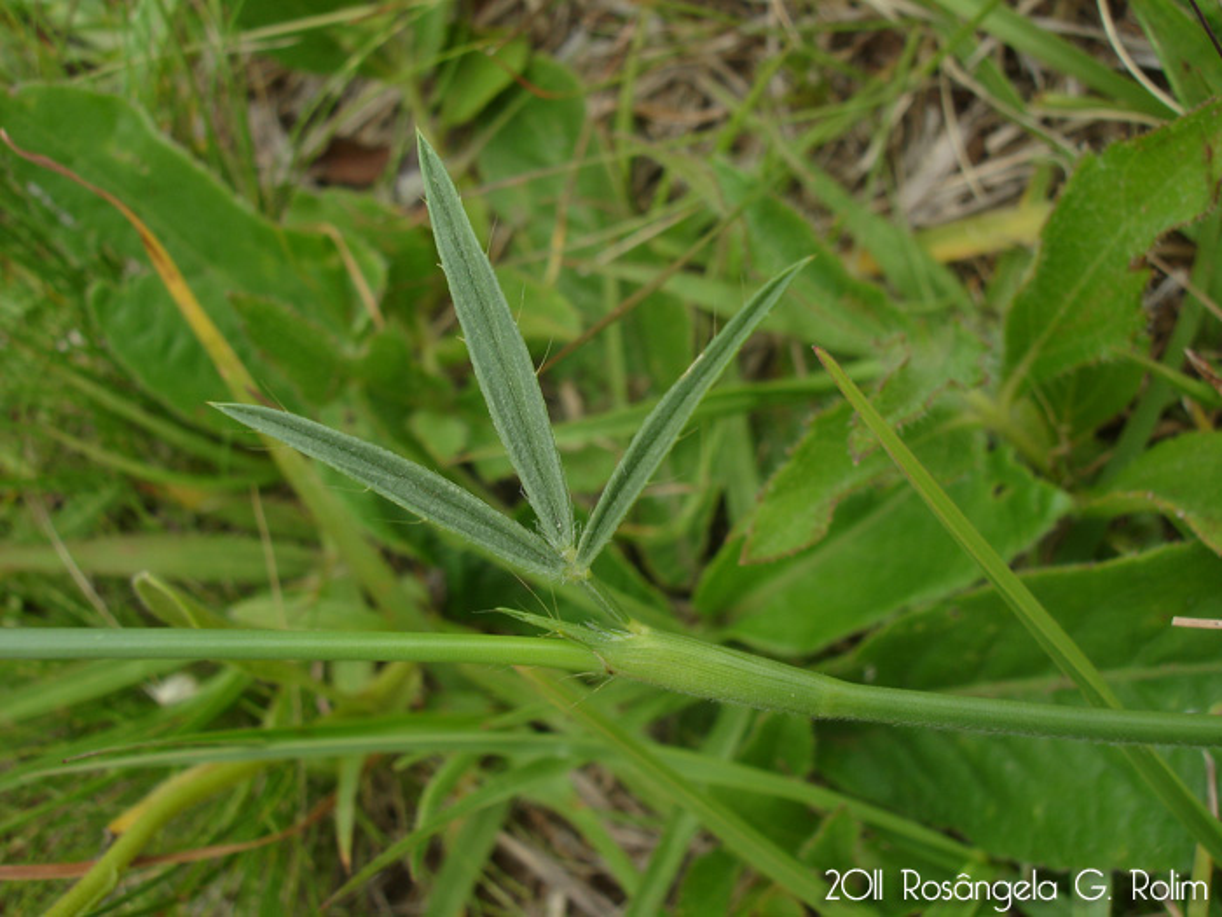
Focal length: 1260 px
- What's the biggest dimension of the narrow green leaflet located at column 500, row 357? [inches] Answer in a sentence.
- The overall length of the narrow green leaflet located at column 500, row 357 works out to 1.2 inches.
